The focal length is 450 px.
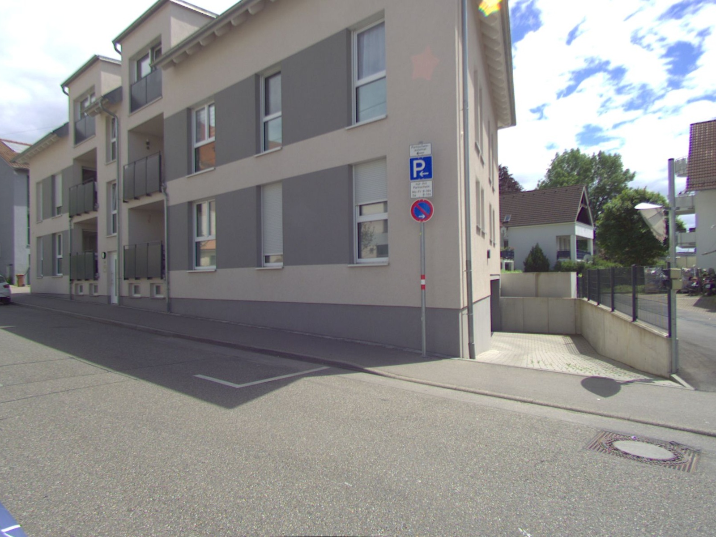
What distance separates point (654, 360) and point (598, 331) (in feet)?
22.0

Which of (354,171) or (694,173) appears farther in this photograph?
(694,173)

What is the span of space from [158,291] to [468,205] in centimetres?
1138

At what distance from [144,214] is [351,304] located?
1126 cm

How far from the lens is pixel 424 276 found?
8104mm

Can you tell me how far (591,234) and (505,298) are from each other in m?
41.2

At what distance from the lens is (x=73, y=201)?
1962 centimetres

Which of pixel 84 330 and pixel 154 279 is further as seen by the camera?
pixel 154 279

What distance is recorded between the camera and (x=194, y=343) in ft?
32.9

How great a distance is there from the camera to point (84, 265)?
1855cm

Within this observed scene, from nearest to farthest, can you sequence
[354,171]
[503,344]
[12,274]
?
[354,171] → [503,344] → [12,274]

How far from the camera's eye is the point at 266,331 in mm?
10787

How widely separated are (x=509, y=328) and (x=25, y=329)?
58.2ft

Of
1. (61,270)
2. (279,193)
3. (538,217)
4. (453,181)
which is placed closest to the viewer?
(453,181)

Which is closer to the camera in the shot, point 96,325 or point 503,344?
point 96,325

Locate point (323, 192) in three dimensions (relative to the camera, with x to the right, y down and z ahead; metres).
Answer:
(-0.78, -1.68, 10.08)

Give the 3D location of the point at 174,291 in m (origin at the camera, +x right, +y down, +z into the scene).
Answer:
(-5.98, 0.75, 14.14)

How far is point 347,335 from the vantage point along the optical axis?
379 inches

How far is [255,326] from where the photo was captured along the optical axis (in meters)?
11.5

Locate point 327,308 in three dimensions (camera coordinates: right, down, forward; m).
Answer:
(-0.70, 0.89, 10.02)

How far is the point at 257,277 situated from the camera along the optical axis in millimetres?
11509

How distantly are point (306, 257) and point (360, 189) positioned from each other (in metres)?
2.01

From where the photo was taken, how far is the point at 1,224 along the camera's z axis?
116 ft
